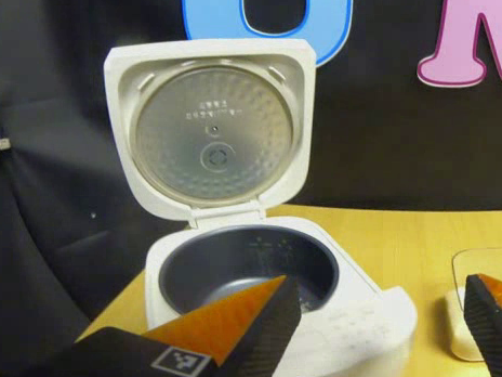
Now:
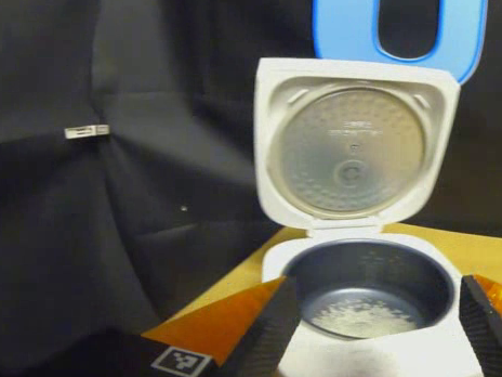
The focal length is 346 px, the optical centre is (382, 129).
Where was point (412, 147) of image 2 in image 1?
[278, 123]
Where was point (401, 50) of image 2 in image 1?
[270, 25]
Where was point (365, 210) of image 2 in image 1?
[242, 195]
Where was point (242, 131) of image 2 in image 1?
hidden
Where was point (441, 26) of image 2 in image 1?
out of view
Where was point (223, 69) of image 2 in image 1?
hidden
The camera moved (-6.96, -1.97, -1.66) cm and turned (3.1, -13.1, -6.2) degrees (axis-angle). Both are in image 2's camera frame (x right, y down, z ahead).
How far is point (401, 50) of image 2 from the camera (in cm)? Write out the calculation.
In image 1: (270, 25)
Lens distortion: too large to triangulate
Depth by eye ~ 55.3 cm
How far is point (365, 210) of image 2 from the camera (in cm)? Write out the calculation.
In image 1: (242, 195)
Lens distortion: too large to triangulate
Depth by eye ~ 46.2 cm
